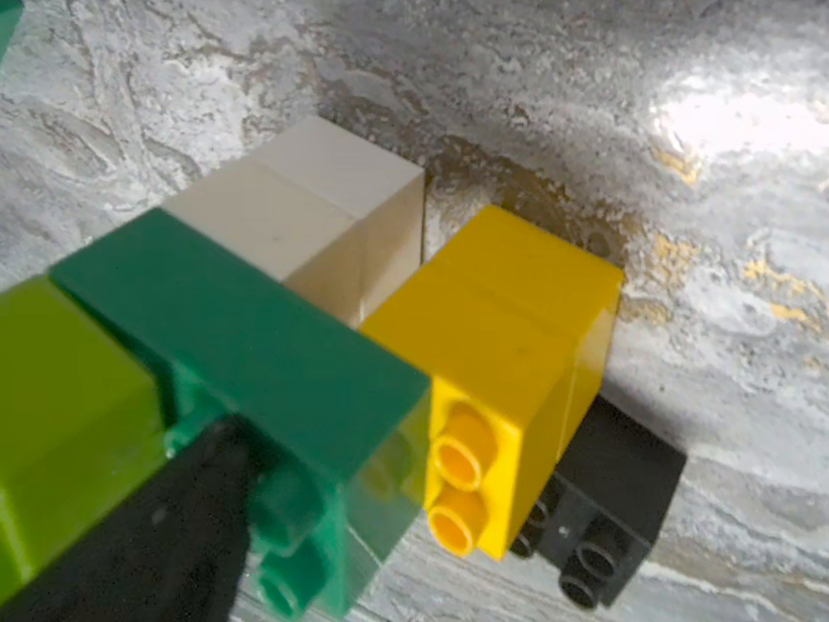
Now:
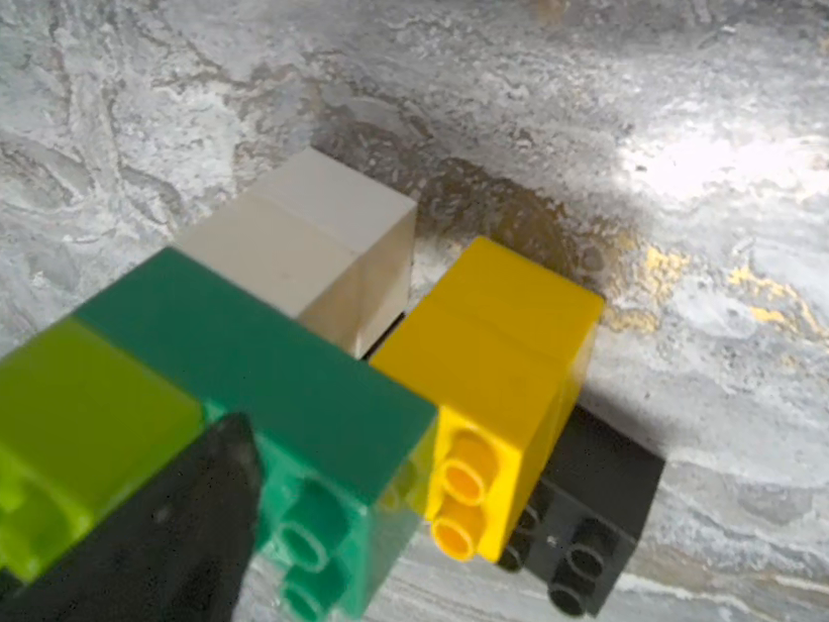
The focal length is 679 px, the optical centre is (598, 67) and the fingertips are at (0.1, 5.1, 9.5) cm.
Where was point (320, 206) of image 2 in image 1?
[317, 171]
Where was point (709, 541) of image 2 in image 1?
[733, 539]
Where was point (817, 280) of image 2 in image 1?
out of view
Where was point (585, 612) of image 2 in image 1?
[598, 605]
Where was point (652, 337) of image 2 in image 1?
[664, 329]
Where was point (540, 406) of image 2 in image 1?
[546, 383]
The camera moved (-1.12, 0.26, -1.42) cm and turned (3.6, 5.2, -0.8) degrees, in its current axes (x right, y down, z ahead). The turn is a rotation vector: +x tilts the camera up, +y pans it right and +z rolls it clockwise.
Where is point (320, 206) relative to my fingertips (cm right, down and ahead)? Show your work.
Match in image 1: (317, 171)
Lens distortion: small
With the camera's turn undone = (317, 171) rotated by (-3.6, -5.2, 0.8) degrees = (236, 216)
Shift in x = 236 - 320 = -84 px
Pixels from centre = 236 - 598 = -362 px
Depth = (focal length * move right - pixels from centre * move ahead) / shift = (679 * (-1.12) - (-362) * (-1.42)) / (-84) = (-760.48 - 514.04) / (-84) = -1274.52 / (-84) = 15.2 cm
Right of the camera ~ -6.2 cm
Down from the camera ~ 2.9 cm
From the fingertips = (right, down, depth) - fingertips = (-6.2, 2.9, 15.2) - (0.1, 5.1, 9.5) = (-6.3, -2.2, 5.7) cm
Between the fingers? no
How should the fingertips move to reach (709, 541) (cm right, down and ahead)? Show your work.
Match in image 1: (733, 539)
Lens distortion: small
With the camera's turn undone = (733, 539) rotated by (-3.6, -5.2, 0.8) degrees = (668, 600)
Shift in y = 600 - 541 = 59 px
Pixels from centre = 600 - 67 = 533 px
Depth = (focal length * move down - pixels from centre * move ahead) / shift = (679 * 0.26 - 533 * (-1.42)) / 59 = (176.54 - (-756.86)) / 59 = 933.4 / 59 = 15.8 cm
Right of the camera ~ 2.6 cm
Down from the camera ~ 10.3 cm
From the fingertips = (right, down, depth) - fingertips = (2.6, 10.3, 15.8) - (0.1, 5.1, 9.5) = (2.5, 5.2, 6.3) cm
Between the fingers? no
